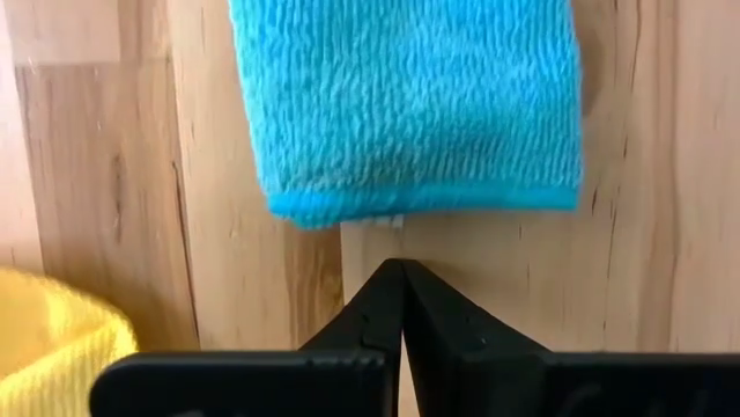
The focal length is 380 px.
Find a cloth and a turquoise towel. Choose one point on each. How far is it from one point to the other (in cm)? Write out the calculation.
Cloth: at (65, 335), depth ~ 9.5 cm
Turquoise towel: at (412, 94), depth ~ 8.1 cm
Difference across the image ~ 10.4 cm
Depth difference = 9.5 - 8.1 = 1.4 cm
Total distance = sqrt(difference across the image**2 + depth difference**2) = sqrt(10.4**2 + 1.4**2) = 10.5 cm
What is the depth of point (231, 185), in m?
0.094
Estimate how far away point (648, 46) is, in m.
0.088
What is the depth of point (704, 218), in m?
0.093
